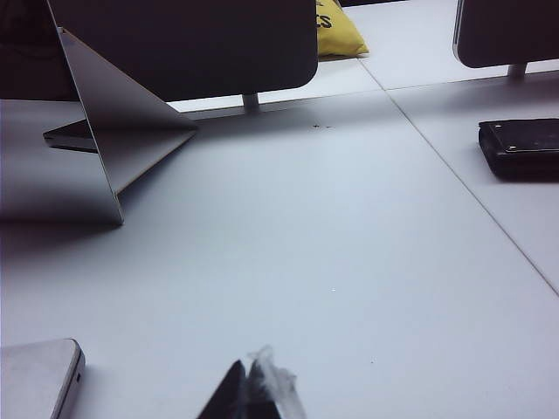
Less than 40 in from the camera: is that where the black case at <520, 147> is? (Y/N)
Y
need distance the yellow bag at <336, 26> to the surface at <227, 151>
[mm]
roughly 423 mm
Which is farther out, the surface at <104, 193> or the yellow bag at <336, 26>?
I think the yellow bag at <336, 26>.
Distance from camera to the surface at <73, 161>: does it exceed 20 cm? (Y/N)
Y
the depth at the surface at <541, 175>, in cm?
That's 38.4 cm.
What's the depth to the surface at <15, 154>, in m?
It's about 0.354 m away.
